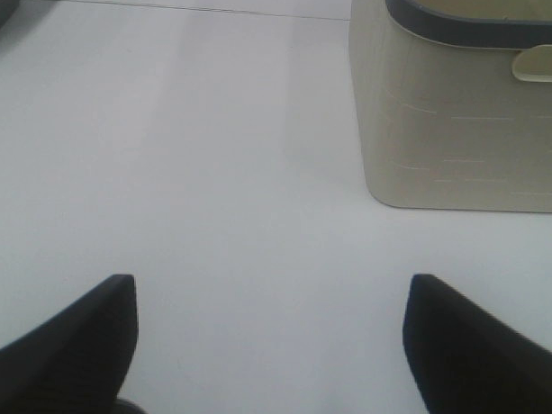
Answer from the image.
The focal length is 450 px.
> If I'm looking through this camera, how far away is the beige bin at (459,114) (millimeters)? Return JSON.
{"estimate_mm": 341}
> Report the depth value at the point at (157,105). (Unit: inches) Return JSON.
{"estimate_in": 21.0}
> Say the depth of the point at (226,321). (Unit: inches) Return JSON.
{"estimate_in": 14.5}
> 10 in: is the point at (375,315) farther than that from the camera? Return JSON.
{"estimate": true}
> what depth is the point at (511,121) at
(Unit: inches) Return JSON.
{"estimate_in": 13.5}
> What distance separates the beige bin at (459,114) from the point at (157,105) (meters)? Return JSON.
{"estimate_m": 0.344}
